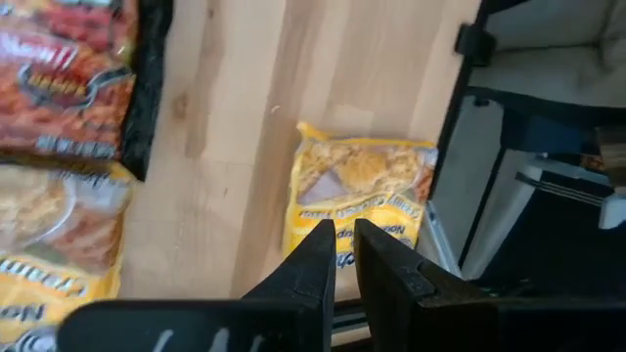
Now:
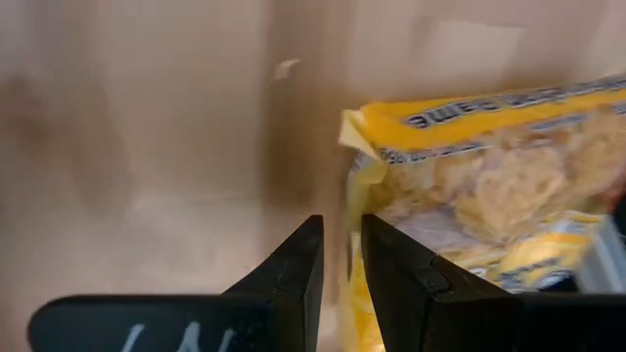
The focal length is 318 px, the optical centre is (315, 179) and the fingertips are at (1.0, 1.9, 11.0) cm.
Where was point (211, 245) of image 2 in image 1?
[228, 181]
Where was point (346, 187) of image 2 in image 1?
[293, 157]
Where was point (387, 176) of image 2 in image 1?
[310, 149]
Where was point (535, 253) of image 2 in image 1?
[387, 217]
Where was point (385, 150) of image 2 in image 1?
[312, 137]
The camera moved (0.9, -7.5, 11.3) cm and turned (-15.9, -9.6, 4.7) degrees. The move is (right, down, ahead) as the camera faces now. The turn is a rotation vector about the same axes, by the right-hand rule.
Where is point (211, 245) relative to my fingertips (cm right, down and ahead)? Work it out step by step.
In image 1: (228, 181)
Lens distortion: small
Without the rotation = (228, 181) rotated by (15.9, 9.6, -4.7) degrees = (278, 97)
Parallax in y = 97 - 245 = -148 px
Pixels from centre = 97 - 179 = -82 px
Depth = (focal length * move down - pixels from centre * move ahead) / parallax = (318 * (-7.5) - (-82) * 11.3) / (-148) = (-2385 - (-926.6)) / (-148) = -1458.4 / (-148) = 9.9 cm
Right of the camera = (x - centre x) * depth / focal length = (211 - 315) * 9.9 / 318 = -3.2 cm
Down from the camera = (y - centre y) * depth / focal length = (245 - 179) * 9.9 / 318 = 2.1 cm
From the fingertips = (right, down, depth) - fingertips = (-3.2, 2.1, 9.9) - (1.0, 1.9, 11.0) = (-4.2, 0.2, -1.1) cm
Is that point where the fingertips would close? maybe
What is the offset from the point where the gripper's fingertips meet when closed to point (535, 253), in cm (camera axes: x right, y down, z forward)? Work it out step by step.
In image 1: (387, 217)
Lens distortion: small
Without the rotation = (387, 217) rotated by (15.9, 9.6, -4.7) degrees = (446, 119)
Parallax in y = 119 - 253 = -134 px
Pixels from centre = 119 - 179 = -60 px
Depth = (focal length * move down - pixels from centre * move ahead) / parallax = (318 * (-7.5) - (-60) * 11.3) / (-134) = (-2385 - (-678)) / (-134) = -1707 / (-134) = 12.7 cm
Right of the camera = (x - centre x) * depth / focal length = (535 - 315) * 12.7 / 318 = 8.8 cm
Down from the camera = (y - centre y) * depth / focal length = (253 - 179) * 12.7 / 318 = 3.0 cm
From the fingertips = (right, down, depth) - fingertips = (8.8, 3.0, 12.7) - (1.0, 1.9, 11.0) = (7.8, 1.1, 1.7) cm
Is that point where the fingertips would close? no
